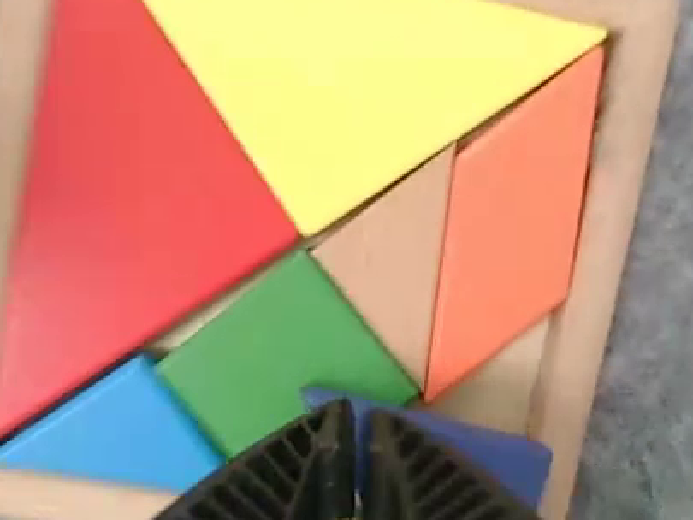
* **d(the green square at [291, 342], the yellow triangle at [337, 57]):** 55 mm
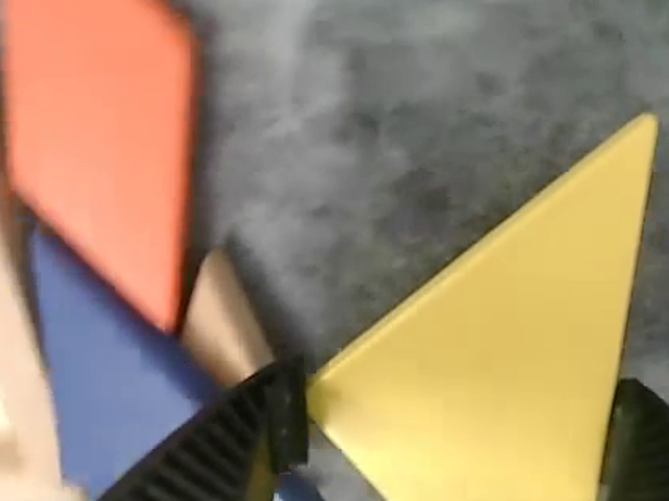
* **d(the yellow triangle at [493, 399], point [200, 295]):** 52 mm
